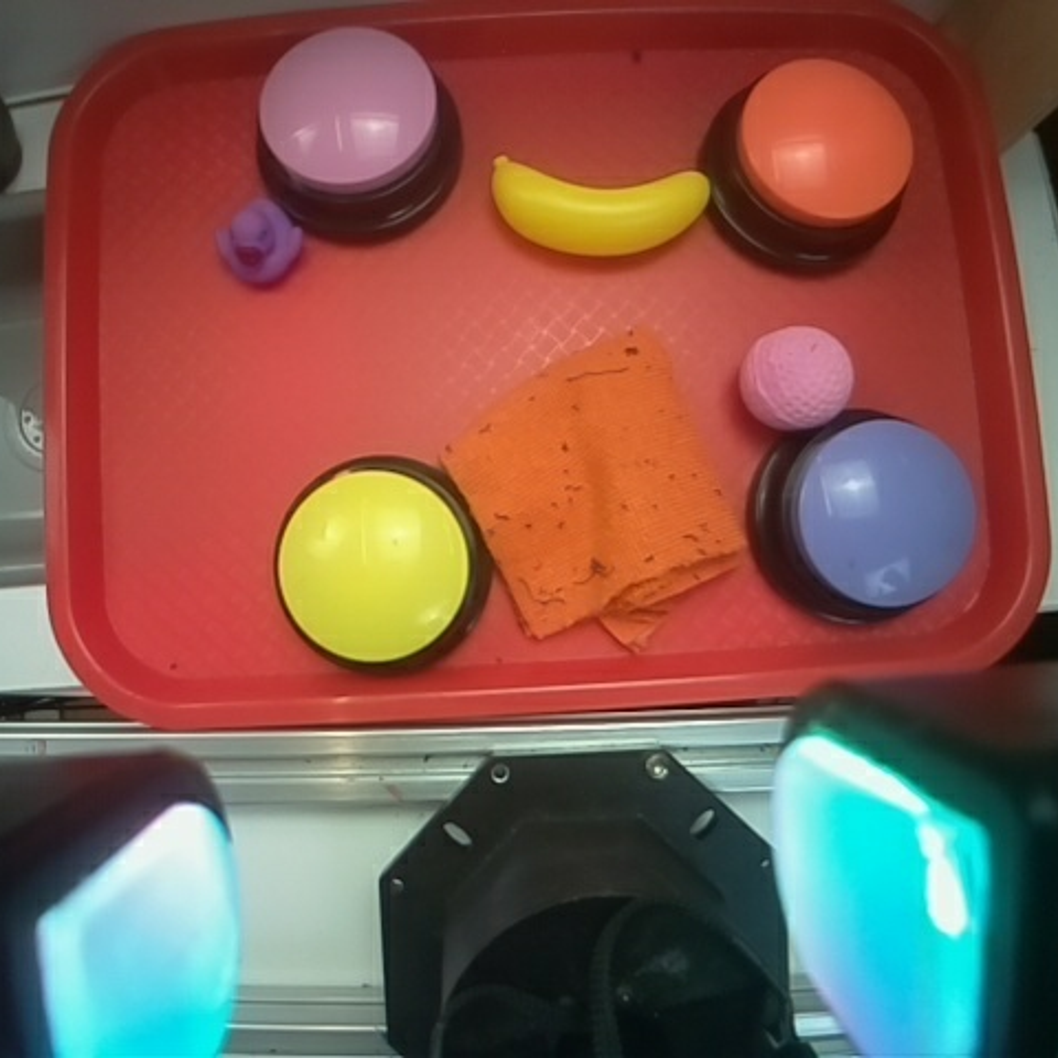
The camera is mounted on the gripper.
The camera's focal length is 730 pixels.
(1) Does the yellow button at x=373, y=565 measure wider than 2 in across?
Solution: yes
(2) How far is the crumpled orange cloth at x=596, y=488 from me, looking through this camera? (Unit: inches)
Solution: About 11.1 in.
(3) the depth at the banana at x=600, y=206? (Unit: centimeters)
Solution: It's 28.5 cm away.
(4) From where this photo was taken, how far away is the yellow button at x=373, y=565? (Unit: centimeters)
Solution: 26.5 cm, roughly.
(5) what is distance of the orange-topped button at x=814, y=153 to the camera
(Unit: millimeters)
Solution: Approximately 273 mm.
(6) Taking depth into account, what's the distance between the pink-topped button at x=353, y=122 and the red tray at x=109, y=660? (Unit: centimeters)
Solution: Approximately 23.9 cm.
